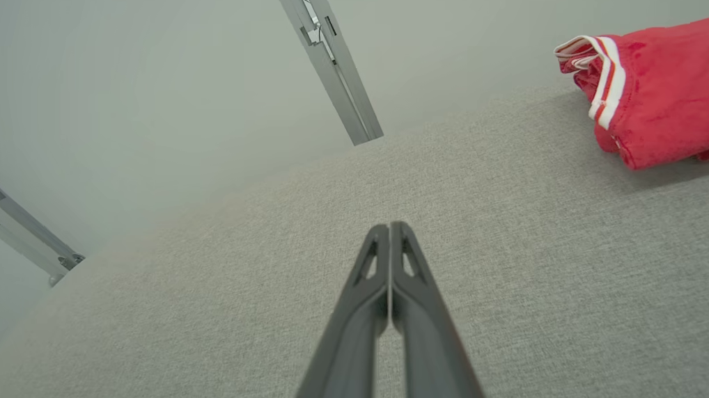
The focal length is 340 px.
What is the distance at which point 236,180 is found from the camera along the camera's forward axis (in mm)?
889

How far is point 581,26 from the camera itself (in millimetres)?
605

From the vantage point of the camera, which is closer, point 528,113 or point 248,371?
point 248,371

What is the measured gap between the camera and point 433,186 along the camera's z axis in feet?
1.004

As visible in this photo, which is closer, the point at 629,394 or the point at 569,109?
the point at 629,394

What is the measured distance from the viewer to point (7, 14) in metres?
0.696

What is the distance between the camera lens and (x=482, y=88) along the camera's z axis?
0.693 metres

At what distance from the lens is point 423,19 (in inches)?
24.96

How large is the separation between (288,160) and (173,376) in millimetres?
617

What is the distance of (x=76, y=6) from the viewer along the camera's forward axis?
2.236 feet

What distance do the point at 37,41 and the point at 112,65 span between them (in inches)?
6.20

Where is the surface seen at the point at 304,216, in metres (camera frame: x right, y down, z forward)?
(-0.052, 0.018, 0.361)

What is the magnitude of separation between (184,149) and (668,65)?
89.3 cm

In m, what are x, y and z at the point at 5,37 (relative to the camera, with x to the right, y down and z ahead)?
(-0.730, -0.338, 0.725)

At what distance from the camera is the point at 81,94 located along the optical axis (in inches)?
31.17

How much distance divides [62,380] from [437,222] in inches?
15.22

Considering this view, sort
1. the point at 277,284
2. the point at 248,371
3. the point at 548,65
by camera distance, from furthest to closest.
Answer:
the point at 548,65
the point at 277,284
the point at 248,371
